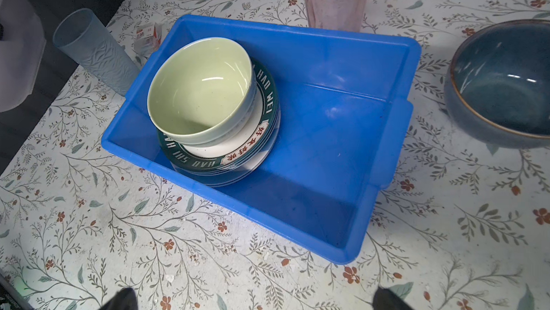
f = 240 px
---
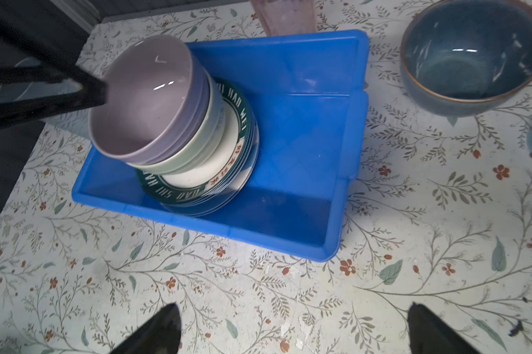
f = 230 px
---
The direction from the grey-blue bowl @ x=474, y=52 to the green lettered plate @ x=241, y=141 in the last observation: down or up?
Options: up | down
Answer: down
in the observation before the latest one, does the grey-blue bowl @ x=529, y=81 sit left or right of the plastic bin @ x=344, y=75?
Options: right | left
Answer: right
